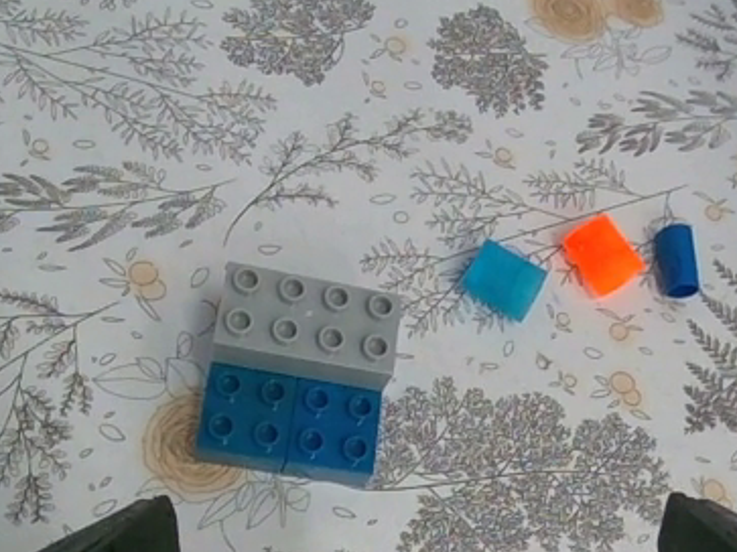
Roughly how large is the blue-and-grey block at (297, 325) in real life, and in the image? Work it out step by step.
Actual span ≈ 6.1 cm
Edges: (220, 311), (396, 343)
Span in the image = √((396 − 220)² + (343 − 311)²) = 179 px
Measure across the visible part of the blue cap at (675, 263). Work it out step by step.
Actual span ≈ 3.4 cm
Edges: (670, 224), (680, 296)
Span in the image = √((680 − 670)² + (296 − 224)²) = 73 px
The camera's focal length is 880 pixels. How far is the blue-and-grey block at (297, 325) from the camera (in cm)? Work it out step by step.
Depth = focal length × actual span ÷ span in the image = 880 × 6.1 ÷ 179 = 30.0 cm
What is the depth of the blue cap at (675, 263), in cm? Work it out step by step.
Depth = focal length × actual span ÷ span in the image = 880 × 3.4 ÷ 73 = 41.0 cm
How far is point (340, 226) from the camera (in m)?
0.367
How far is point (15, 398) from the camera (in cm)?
31.1
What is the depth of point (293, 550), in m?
0.319
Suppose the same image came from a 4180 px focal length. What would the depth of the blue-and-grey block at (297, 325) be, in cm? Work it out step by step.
Depth = focal length × actual span ÷ span in the image = 4180 × 6.1 ÷ 179 = 142.4 cm
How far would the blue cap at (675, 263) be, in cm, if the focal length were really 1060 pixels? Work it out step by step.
Depth = focal length × actual span ÷ span in the image = 1060 × 3.4 ÷ 73 = 49.4 cm
